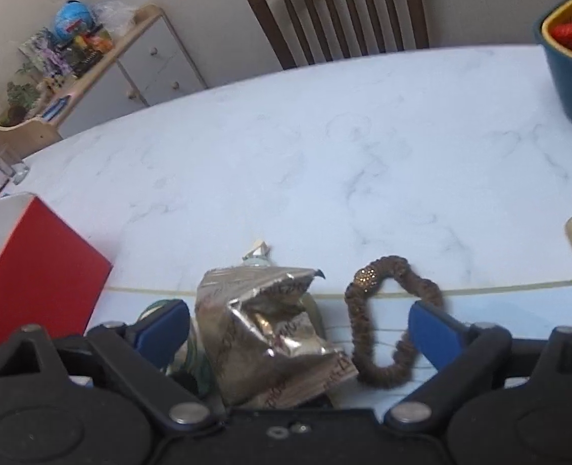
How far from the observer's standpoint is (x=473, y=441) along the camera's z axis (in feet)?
0.15

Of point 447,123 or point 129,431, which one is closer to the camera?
point 129,431

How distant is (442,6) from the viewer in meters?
0.85

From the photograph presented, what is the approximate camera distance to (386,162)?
290 mm

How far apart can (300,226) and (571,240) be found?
0.642ft

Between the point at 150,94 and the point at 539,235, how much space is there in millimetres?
1026

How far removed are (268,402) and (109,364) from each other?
0.13m

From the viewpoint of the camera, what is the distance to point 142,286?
31.3cm

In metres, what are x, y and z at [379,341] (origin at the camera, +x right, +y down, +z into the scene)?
(0.054, 0.064, 0.208)

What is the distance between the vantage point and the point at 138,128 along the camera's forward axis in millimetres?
515

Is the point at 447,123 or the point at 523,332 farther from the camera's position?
the point at 447,123

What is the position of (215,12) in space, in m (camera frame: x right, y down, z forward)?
(-0.226, -0.672, 1.005)

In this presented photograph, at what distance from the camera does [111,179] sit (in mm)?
453

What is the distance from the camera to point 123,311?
303mm

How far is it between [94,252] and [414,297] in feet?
0.92

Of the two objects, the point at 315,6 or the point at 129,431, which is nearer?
the point at 129,431

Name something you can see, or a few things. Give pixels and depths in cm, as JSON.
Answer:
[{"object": "brown scrunchie", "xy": [386, 327], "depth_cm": 21.2}, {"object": "foil packet", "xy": [270, 342], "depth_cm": 16.7}]

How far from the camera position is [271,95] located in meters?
0.42
